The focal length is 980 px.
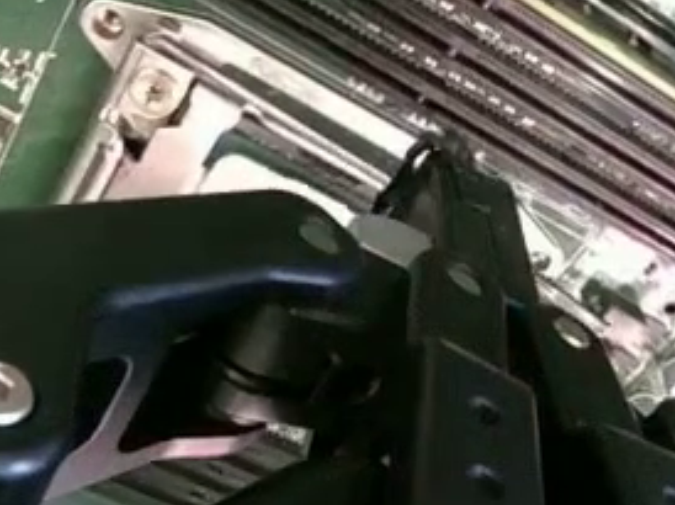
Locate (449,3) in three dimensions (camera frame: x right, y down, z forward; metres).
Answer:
(0.019, -0.043, 0.168)

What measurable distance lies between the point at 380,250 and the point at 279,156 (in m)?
0.06

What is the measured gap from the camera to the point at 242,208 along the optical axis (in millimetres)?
114

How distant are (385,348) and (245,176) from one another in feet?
0.26

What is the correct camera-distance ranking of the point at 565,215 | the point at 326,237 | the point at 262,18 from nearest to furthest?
the point at 326,237
the point at 262,18
the point at 565,215

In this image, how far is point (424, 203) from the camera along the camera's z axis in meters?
0.15

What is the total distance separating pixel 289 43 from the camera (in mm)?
173

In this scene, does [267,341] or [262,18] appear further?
[262,18]

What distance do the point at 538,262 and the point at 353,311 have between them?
0.09 metres

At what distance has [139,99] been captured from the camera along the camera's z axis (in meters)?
0.18

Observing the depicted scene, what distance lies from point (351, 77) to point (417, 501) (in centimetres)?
11.1

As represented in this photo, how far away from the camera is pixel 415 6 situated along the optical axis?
168 mm

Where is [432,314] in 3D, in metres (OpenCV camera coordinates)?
(0.011, 0.007, 0.110)

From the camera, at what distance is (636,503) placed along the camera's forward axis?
90 mm

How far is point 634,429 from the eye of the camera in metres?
0.11

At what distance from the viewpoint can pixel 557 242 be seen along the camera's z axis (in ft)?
0.64

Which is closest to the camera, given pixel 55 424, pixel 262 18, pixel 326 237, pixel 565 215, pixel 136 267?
pixel 55 424

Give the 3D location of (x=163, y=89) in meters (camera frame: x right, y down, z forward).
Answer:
(-0.031, -0.029, 0.177)

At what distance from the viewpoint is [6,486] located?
0.236 feet

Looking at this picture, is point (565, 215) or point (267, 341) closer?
point (267, 341)

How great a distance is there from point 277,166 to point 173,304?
0.291 ft

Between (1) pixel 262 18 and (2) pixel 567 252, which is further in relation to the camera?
(2) pixel 567 252
